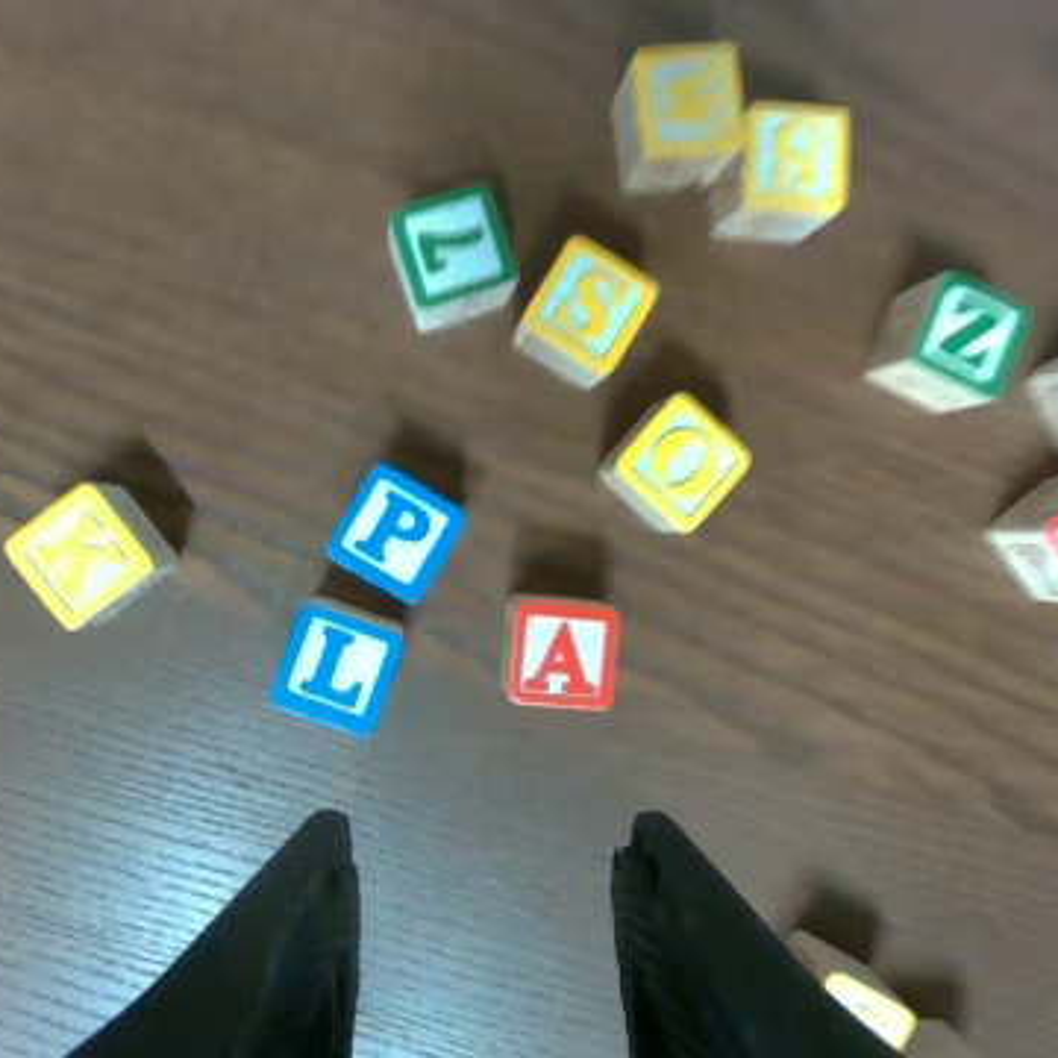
For the yellow cube at pixel (671, 471), the width is 0.031m.
The physical width of the block at pixel (92, 553) comes out to 0.036m.
